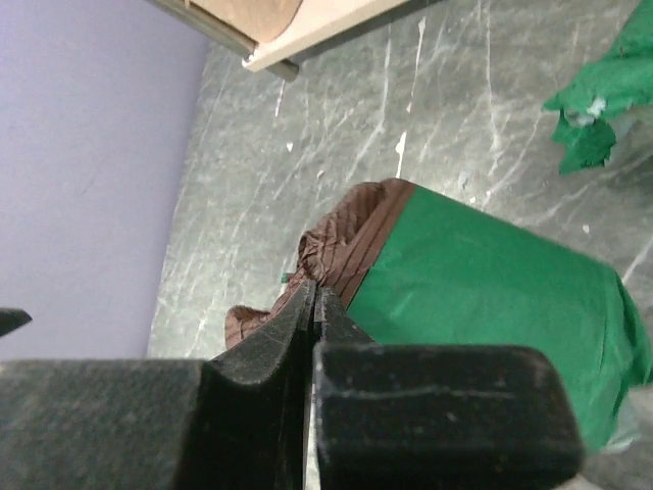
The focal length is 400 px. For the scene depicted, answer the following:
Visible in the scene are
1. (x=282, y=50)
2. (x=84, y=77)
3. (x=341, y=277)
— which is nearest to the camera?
(x=341, y=277)

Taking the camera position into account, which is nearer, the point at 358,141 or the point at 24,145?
the point at 358,141

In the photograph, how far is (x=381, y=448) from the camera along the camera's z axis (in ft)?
0.097

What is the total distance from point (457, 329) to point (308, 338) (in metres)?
0.085

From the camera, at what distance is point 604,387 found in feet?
0.533

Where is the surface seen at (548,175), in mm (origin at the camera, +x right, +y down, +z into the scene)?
(151, -47, 281)

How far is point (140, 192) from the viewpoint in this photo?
71.9 cm

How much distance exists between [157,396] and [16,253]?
0.744m

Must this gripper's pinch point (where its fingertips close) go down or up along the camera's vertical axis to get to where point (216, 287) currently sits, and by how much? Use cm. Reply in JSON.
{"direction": "down", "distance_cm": 4.9}

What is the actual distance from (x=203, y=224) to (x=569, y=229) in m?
0.528

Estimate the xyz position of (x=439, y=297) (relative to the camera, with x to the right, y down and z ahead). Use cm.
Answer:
(4.2, 2.2, 16.2)

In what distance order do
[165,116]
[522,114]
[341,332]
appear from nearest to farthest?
[341,332], [522,114], [165,116]

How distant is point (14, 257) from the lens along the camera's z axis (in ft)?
1.990

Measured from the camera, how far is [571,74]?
28.0 centimetres

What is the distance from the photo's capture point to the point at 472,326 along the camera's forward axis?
0.161m

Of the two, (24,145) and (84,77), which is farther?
(84,77)

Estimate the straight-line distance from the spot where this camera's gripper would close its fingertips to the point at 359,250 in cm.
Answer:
2.3

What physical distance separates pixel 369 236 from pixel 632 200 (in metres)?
0.187

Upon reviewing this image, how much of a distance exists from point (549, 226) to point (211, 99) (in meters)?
0.615

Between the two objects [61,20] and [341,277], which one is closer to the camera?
[341,277]

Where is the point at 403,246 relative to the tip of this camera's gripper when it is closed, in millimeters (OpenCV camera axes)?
(32, -15, 16)

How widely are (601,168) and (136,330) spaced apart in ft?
2.446

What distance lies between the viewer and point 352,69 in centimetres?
44.9

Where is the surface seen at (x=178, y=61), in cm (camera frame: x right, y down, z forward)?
(-29.3, -33.8, 74.7)

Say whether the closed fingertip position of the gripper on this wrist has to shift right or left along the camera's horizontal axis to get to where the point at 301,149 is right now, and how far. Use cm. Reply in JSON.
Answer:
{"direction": "left", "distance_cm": 3.7}

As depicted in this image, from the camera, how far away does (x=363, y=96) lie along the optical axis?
0.429 m

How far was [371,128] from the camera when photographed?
0.412m
